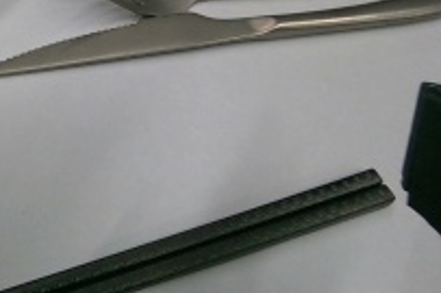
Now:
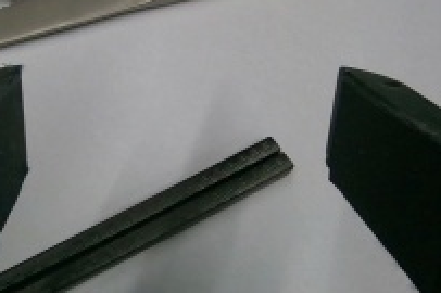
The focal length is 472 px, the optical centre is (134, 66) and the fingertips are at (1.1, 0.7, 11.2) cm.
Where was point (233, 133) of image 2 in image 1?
[335, 161]
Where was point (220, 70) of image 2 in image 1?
[325, 103]
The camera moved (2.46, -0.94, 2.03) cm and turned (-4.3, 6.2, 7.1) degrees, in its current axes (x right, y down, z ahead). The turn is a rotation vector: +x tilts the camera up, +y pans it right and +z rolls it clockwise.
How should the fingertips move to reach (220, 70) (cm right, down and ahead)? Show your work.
Match in image 1: (325, 103)
Lens distortion: small
With the camera's turn undone = (325, 103) rotated by (4.3, -6.2, -7.1) degrees = (269, 47)
Shift in x = 269 - 220 = 49 px
Pixels from centre = 269 - 134 = 135 px
Depth = (focal length · move right - pixels from centre · move ahead) / shift = (472 · 2.46 - 135 · 2.03) / 49 = (1161.12 - 274.05) / 49 = 887.07 / 49 = 18.1 cm
Right of the camera = (x - centre x) · depth / focal length = (220 - 134) · 18.1 / 472 = 3.3 cm
Down from the camera = (y - centre y) · depth / focal length = (70 - 66) · 18.1 / 472 = 0.2 cm
From the fingertips = (right, down, depth) - fingertips = (3.3, 0.2, 18.1) - (1.1, 0.7, 11.2) = (2.2, -0.5, 6.9) cm
Would closing now pinch that exact spot? no
